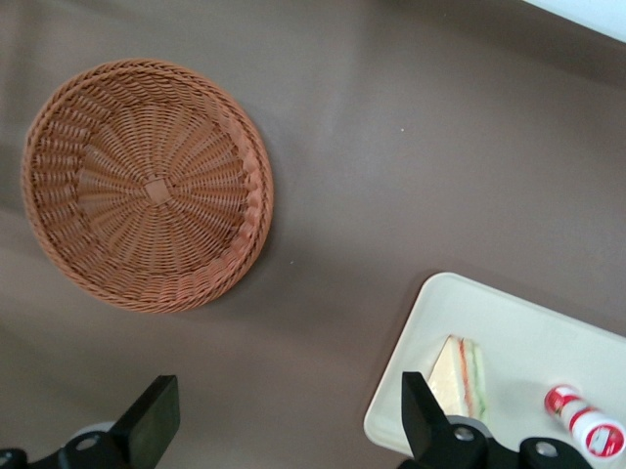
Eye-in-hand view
From the triangular wedge seen at (459, 377) to the basket seen at (147, 187) it is 49.1 centimeters.
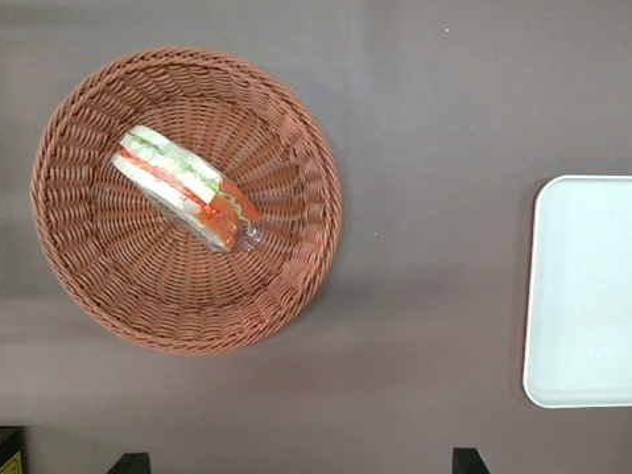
From pixel (370, 408) to pixel (319, 428) it is 6.3 centimeters.
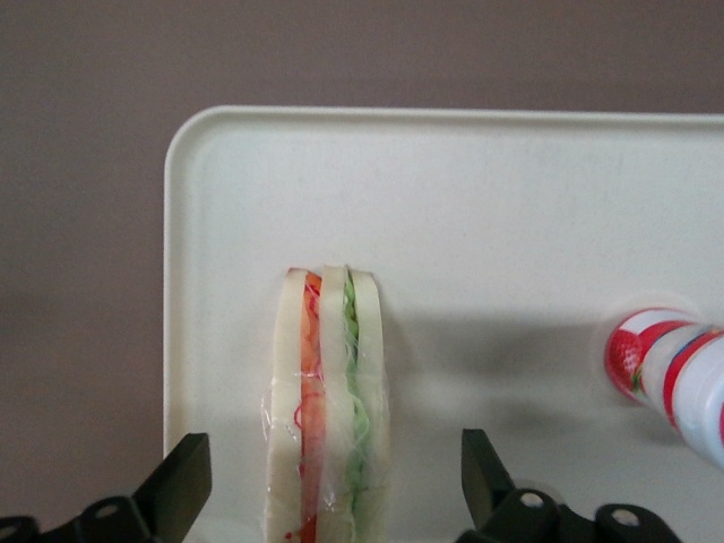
From the sandwich seen at (328, 396) to pixel (471, 59) it is 17.7 centimeters.
